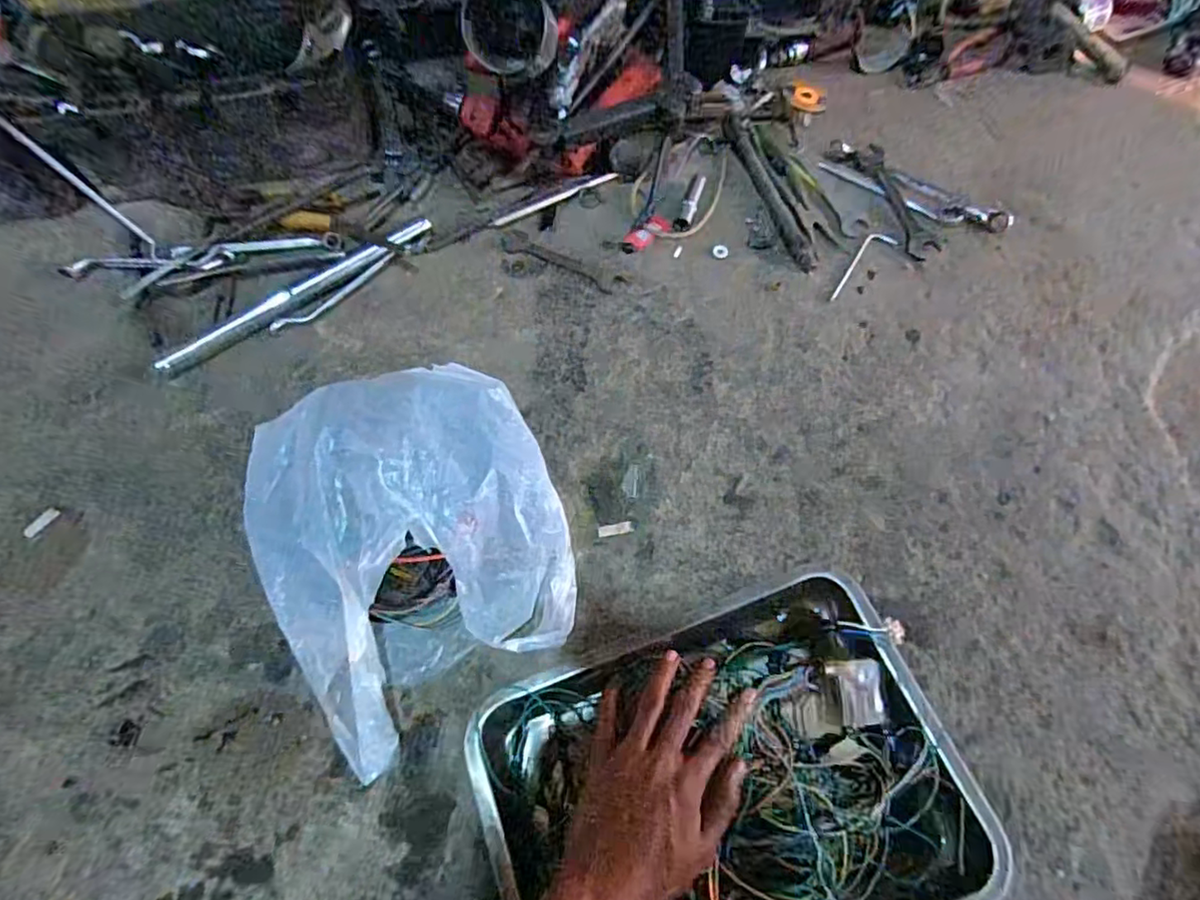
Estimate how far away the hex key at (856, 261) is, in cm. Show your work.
Opposite edges: (828, 300), (898, 240)
Actual size across the view ≈ 10.8 cm
Apparent size = √((898 - 828)² + (300 - 240)²) = 92 px
Focal length ≈ 620 px
Distance from the camera = focal length × actual size / apparent size = 620 × 10.8 / 92 = 72.8 cm
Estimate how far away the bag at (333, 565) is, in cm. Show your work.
Opposite edges: (252, 439), (399, 743)
Actual size across the view ≈ 30.0 cm
Apparent size = √((399 - 252)² + (743 - 439)²) = 338 px
Distance from the camera = focal length × actual size / apparent size = 620 × 30.0 / 338 = 55.0 cm
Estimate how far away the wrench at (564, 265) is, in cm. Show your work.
Opposite edges: (503, 237), (612, 283)
Actual size across the view ≈ 14.1 cm
Apparent size = √((612 - 503)² + (283 - 237)²) = 118 px
Distance from the camera = focal length × actual size / apparent size = 620 × 14.1 / 118 = 74.1 cm
